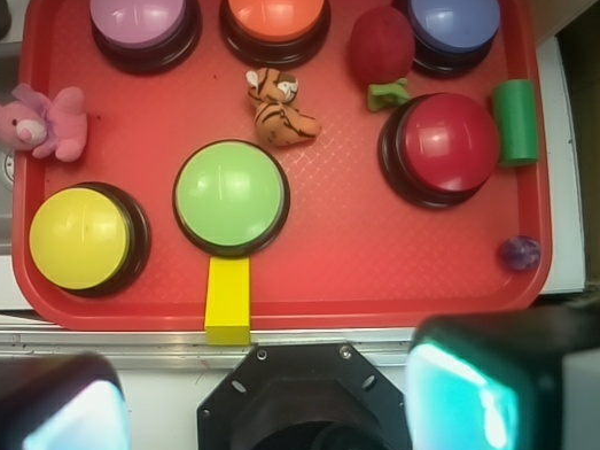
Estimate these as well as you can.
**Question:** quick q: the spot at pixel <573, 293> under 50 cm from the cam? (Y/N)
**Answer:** Y

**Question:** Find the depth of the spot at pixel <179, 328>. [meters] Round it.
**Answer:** 0.27 m

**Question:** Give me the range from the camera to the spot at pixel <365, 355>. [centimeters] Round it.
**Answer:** 28 cm

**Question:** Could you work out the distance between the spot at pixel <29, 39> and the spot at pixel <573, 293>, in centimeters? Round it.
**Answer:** 49 cm

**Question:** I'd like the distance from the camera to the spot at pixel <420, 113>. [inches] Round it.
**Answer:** 11 in

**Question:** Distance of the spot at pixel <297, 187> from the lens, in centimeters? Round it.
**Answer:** 29 cm

